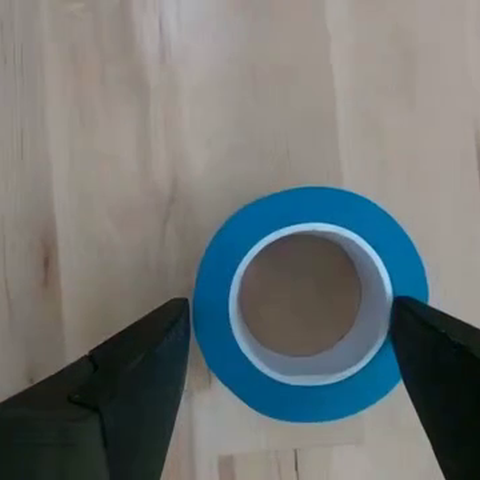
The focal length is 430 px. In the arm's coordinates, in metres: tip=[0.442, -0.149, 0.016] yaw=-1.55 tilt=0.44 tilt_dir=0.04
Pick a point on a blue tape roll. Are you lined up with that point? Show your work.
Blue tape roll: pixel (338, 207)
Spot straight below the gripper: (292, 307)
Error right in the image ~ 0.010 m
Error up in the image ~ 0.027 m
Image right, in the arm's axes = (cos(yaw), sin(yaw)) = (cos(-1.55), sin(-1.55)) = (0.021, -1.000)
Image up, in the arm's axes = (-sin(yaw), cos(yaw)) = (1.000, 0.021)
Move = error right * image right + error up * image up = 0.010 * (0.021, -1.000) + 0.027 * (1.000, 0.021) = (0.027, -0.009) m
New position = tip + move = (0.442, -0.149) + (0.027, -0.009) = (0.469, -0.158) m
Distance to move = sqrt(0.027**2 + (-0.009)**2) = 0.028 m
Lined up (within 0.02 m)? 0.028 >= 0.02, so no
